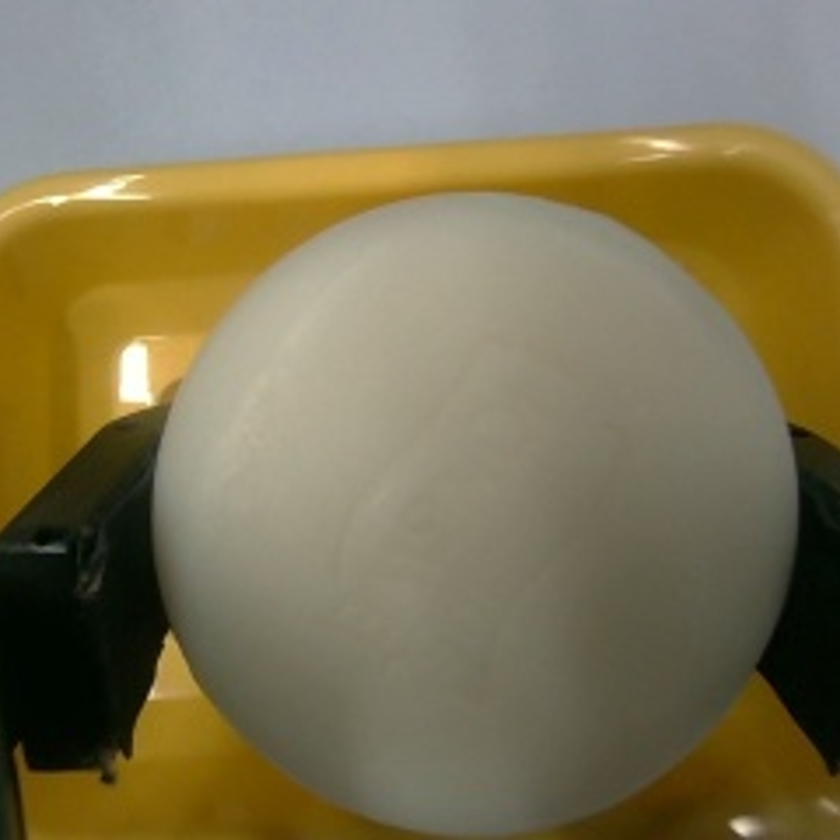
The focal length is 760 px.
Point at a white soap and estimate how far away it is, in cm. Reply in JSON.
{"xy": [477, 502], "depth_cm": 6.1}
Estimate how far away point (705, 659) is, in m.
0.065
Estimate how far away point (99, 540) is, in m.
0.064
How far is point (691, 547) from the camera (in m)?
0.063
